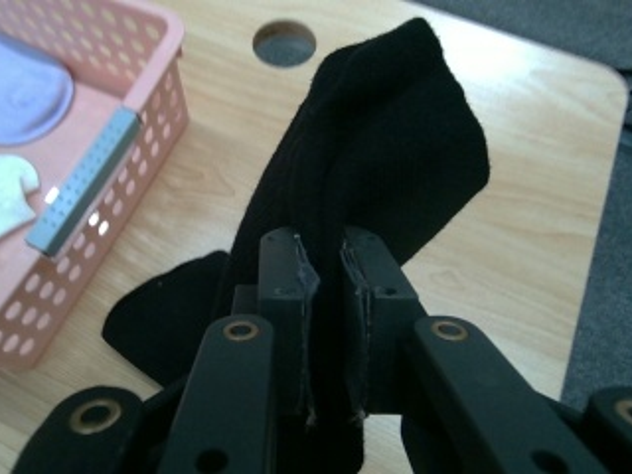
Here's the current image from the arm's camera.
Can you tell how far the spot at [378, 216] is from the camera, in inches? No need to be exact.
4 inches
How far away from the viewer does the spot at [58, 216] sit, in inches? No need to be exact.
7 inches
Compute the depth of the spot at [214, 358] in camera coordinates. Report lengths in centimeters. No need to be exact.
6 centimeters
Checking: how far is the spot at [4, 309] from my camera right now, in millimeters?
167 millimeters
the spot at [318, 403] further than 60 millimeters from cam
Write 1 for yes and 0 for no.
1
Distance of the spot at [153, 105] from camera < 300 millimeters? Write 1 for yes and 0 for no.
1
